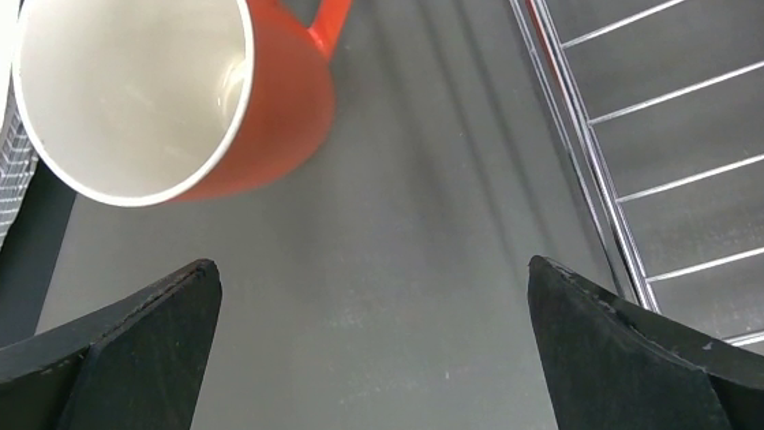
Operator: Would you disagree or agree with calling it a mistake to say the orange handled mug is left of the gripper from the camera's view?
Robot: disagree
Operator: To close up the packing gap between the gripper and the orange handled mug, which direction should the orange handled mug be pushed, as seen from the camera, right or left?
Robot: right
